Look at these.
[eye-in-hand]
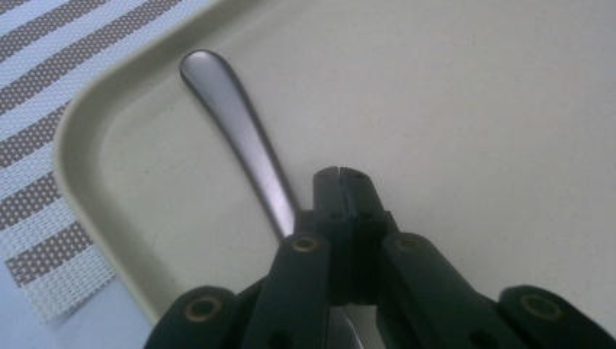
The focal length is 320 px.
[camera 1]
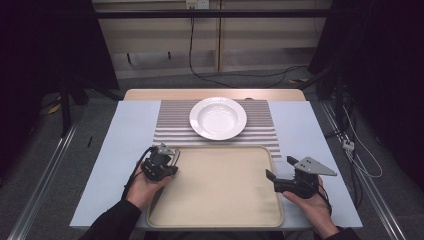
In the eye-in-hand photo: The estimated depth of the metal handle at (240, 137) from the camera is 0.119m.
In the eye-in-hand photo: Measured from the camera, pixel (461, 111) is 0.128m away.
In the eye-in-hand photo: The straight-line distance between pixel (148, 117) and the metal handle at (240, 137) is 0.038m.
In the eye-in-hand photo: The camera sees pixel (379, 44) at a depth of 0.136m.
